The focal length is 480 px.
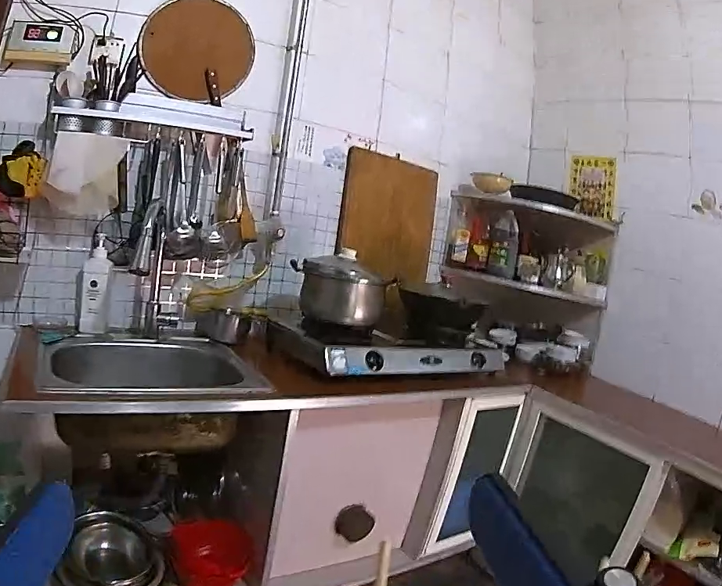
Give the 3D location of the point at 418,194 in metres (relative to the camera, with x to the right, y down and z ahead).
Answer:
(0.233, -0.388, 1.879)

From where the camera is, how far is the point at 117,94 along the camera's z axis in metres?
1.172

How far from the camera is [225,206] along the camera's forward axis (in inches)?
55.17

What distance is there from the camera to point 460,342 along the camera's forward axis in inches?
61.76

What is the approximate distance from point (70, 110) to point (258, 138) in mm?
602

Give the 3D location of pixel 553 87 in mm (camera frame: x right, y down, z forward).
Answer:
(1013, -1050, 2179)

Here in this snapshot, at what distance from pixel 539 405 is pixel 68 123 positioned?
1669 mm

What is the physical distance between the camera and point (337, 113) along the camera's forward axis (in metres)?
1.642

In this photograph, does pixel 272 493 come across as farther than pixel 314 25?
No

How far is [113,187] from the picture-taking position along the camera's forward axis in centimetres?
114.5

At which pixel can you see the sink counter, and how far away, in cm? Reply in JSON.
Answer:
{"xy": [144, 372], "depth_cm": 101.4}

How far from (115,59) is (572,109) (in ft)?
6.478

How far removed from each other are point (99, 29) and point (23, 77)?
10.41 inches

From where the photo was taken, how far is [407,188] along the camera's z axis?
6.044 ft

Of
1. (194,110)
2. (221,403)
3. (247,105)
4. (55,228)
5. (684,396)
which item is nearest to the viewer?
(221,403)

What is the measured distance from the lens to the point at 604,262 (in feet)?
6.287

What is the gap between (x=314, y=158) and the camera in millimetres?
1615

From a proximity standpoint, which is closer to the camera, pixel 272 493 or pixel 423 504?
pixel 272 493
